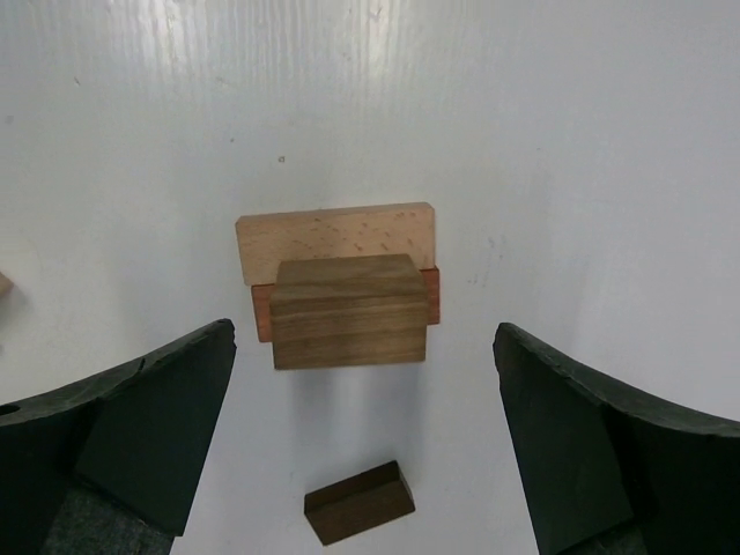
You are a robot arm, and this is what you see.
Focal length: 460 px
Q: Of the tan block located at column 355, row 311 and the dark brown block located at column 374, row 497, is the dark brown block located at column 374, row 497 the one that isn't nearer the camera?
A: yes
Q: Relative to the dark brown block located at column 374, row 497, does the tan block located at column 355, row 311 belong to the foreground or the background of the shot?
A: the foreground
